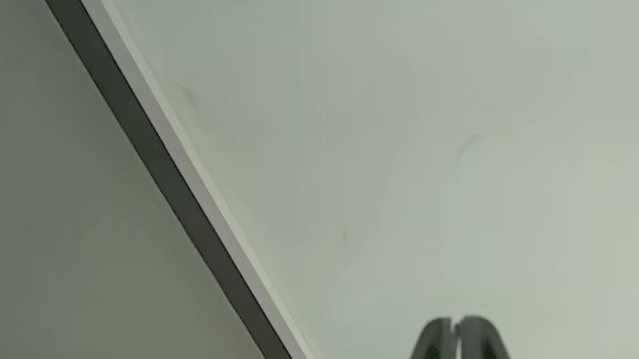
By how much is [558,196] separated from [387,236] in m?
0.201

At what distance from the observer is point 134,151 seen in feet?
2.358

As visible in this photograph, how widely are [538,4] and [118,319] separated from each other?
0.521 metres

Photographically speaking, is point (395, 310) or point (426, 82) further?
point (395, 310)

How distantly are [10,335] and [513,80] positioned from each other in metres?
0.508

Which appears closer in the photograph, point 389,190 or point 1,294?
point 1,294

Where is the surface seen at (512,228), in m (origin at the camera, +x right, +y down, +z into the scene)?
(0.210, 0.050, 0.594)

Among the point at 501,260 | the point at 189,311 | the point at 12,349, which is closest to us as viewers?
the point at 12,349

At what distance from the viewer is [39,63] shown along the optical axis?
2.131ft

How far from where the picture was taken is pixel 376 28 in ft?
1.873

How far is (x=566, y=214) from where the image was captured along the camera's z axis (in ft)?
1.856

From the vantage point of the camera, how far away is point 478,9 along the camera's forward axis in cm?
53.0

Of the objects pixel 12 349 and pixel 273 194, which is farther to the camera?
pixel 273 194

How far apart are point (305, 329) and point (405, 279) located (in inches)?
6.83

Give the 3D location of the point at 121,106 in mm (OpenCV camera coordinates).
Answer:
(-213, -75, 705)

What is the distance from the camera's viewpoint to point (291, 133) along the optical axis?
64.8 cm

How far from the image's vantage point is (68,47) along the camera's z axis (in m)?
0.685

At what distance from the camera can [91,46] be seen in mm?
686

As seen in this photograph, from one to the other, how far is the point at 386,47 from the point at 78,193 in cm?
34.5

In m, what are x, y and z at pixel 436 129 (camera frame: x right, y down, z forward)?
(0.121, -0.052, 0.586)

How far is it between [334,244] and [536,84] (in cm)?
29.7

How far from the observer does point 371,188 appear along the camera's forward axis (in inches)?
25.12

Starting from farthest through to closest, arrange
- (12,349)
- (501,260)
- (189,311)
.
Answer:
(189,311), (501,260), (12,349)
